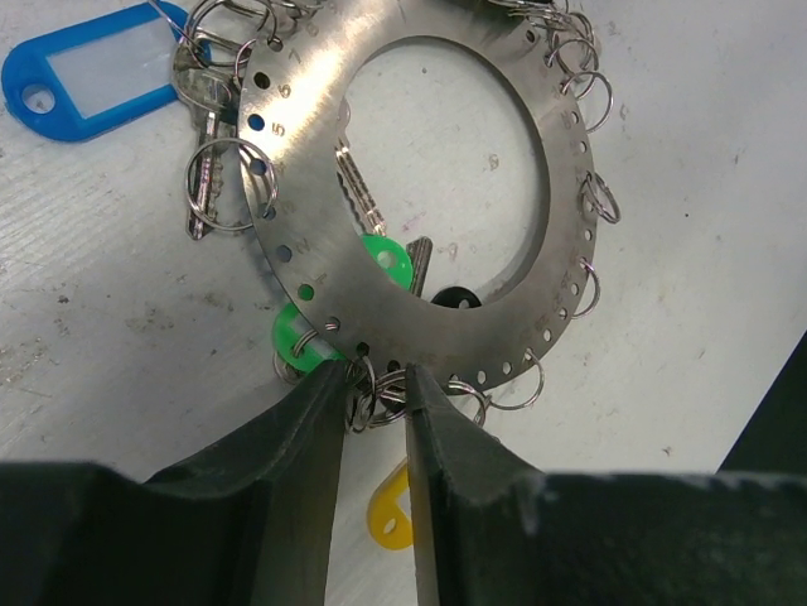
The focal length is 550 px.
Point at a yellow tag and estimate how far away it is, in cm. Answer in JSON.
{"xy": [392, 511], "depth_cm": 17.1}
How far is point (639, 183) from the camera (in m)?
0.235
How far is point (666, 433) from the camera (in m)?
0.246
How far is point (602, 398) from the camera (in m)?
0.224
